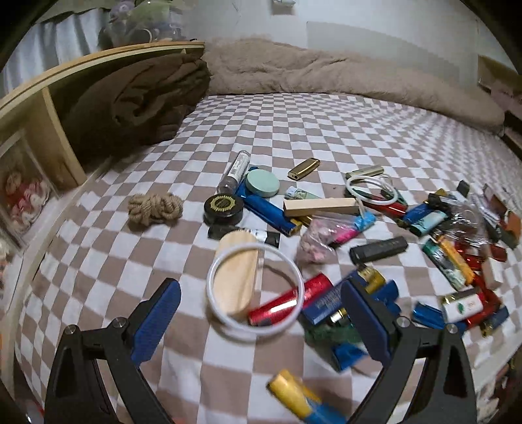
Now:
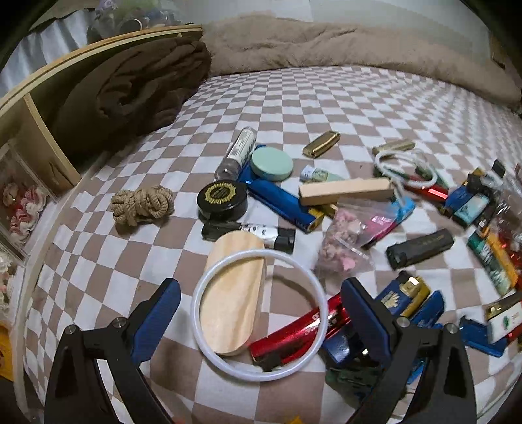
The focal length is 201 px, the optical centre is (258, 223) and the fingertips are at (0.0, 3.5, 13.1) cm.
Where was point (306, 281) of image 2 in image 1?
[288, 269]
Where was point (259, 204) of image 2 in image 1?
[252, 213]
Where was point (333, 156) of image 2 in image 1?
[312, 179]
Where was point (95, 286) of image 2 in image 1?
[107, 274]
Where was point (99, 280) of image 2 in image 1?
[111, 269]
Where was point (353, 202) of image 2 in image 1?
[325, 214]
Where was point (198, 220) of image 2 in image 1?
[203, 223]
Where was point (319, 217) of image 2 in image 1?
[298, 225]
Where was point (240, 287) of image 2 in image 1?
[242, 268]
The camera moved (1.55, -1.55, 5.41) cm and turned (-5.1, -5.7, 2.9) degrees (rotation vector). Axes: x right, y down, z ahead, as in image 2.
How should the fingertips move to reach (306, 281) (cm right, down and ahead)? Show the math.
In image 1: (288, 269)
Lens distortion: small
With the camera's turn undone = (288, 269) rotated by (5.1, 5.7, -2.9) degrees = (310, 249)
Shift in y = 249 - 281 = -32 px
Pixels from centre = 249 - 223 = 26 px
Depth = (focal length * move down - pixels from centre * move ahead) / shift = (201 * (-1.55) - 26 * 5.41) / (-32) = (-311.55 - 140.66) / (-32) = -452.21 / (-32) = 14.1 cm
Right of the camera ≈ 3.5 cm
Down from the camera ≈ 4.3 cm
From the fingertips = (right, down, depth) - fingertips = (3.5, 4.3, 14.1) - (0.0, 3.5, 13.1) = (3.5, 0.8, 1.0) cm
Between the fingers? maybe
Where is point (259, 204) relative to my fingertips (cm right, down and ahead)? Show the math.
In image 1: (252, 213)
Lens distortion: small
With the camera's turn undone = (252, 213) rotated by (5.1, 5.7, -2.9) degrees = (271, 195)
Shift in x = 271 - 259 = 12 px
Pixels from centre = 271 - 258 = 13 px
Depth = (focal length * move right - pixels from centre * move ahead) / shift = (201 * 1.55 - 13 * 5.41) / 12 = (311.55 - 70.33) / 12 = 241.22 / 12 = 20.1 cm
Right of the camera = (x - centre x) * depth / focal length = (259 - 258) * 20.1 / 201 = 0.1 cm
Down from the camera = (y - centre y) * depth / focal length = (204 - 223) * 20.1 / 201 = -1.9 cm
From the fingertips = (right, down, depth) - fingertips = (0.1, -1.9, 20.1) - (0.0, 3.5, 13.1) = (0.1, -5.4, 7.0) cm
Between the fingers? no
